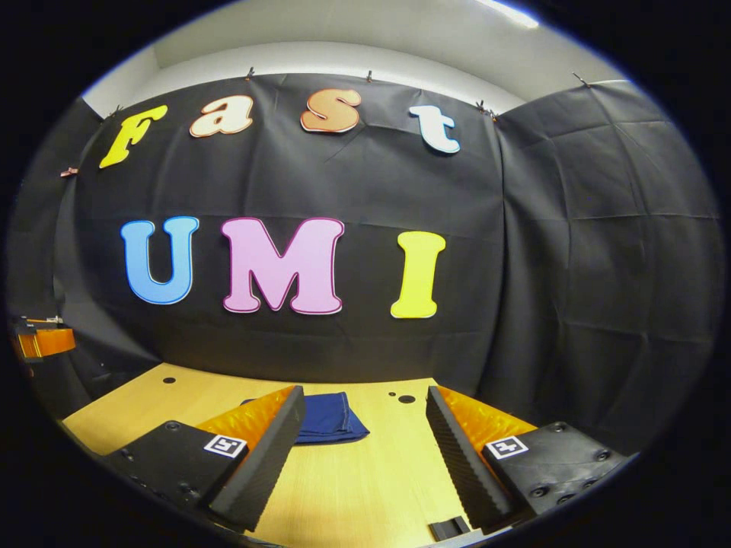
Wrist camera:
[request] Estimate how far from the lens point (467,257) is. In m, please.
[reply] 0.69
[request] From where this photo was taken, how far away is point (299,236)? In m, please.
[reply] 0.58
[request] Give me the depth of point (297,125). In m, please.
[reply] 0.53
